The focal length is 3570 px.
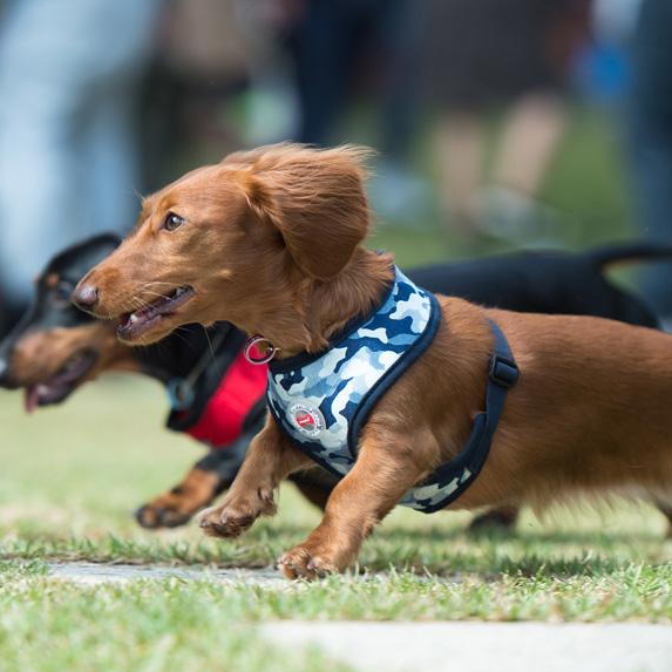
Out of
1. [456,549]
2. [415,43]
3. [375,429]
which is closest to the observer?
[375,429]

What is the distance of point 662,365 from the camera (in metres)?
7.55

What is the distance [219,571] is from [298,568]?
3.04 ft

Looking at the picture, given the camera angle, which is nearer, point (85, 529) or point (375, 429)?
point (375, 429)

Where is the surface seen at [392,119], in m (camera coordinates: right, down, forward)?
(0.44, -1.68, 27.68)

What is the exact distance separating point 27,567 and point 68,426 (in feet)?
29.9

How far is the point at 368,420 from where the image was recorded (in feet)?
22.3

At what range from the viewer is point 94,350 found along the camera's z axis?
31.8 feet

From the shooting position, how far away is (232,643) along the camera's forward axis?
211 inches

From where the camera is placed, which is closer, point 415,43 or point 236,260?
point 236,260

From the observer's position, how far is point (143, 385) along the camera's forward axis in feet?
63.0

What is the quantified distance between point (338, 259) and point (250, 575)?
2.62 ft

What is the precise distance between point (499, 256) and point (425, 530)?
89cm

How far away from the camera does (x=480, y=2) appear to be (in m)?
23.0

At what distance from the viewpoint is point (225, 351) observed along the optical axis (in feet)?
29.5

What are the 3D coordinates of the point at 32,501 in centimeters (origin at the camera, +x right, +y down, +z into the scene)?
(-91, 50, 1072)

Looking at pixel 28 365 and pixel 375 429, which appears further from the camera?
pixel 28 365

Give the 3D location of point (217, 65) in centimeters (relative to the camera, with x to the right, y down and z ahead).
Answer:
(-70, -160, 2111)

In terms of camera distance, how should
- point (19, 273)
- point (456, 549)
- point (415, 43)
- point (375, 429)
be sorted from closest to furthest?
point (375, 429)
point (456, 549)
point (19, 273)
point (415, 43)

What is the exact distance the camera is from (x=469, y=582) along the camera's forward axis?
6.78 m

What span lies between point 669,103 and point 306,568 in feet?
26.9

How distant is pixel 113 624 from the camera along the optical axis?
223 inches

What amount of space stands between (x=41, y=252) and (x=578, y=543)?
27.5 feet
